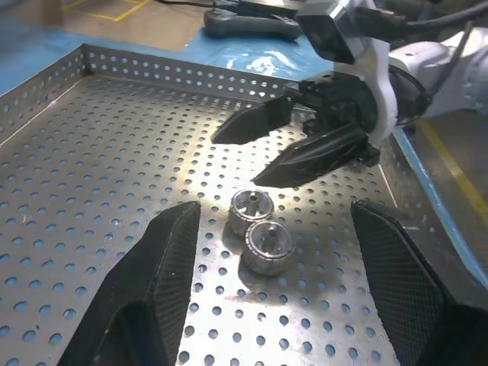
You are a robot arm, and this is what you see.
width across the faceted silver roller @ (252, 206): 4.1 centimeters
lens-to-faceted silver roller @ (252, 206) distance: 24.5 centimeters
